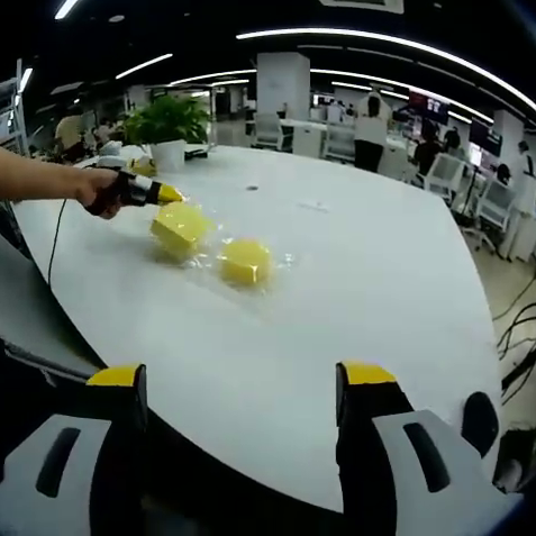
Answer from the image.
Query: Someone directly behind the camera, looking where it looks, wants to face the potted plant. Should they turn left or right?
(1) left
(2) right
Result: 1
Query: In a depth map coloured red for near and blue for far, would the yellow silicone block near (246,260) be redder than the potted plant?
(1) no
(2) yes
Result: 2
